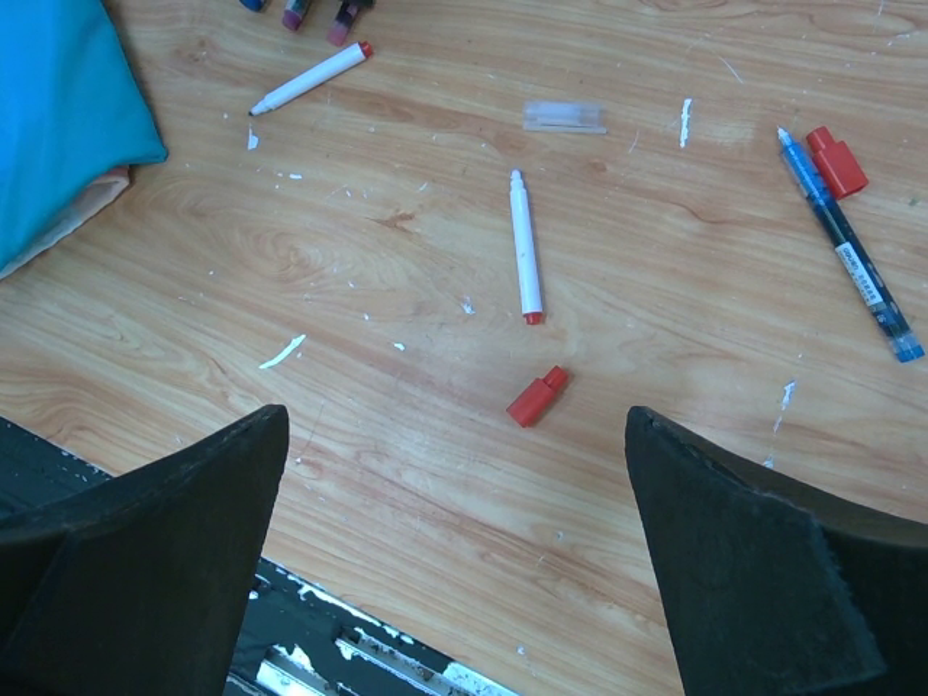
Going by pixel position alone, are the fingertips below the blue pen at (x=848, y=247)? yes
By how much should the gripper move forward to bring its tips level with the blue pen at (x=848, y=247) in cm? 11.3cm
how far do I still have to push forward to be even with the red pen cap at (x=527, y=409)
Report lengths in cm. 7.1cm
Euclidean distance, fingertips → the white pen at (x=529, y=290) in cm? 14.9cm
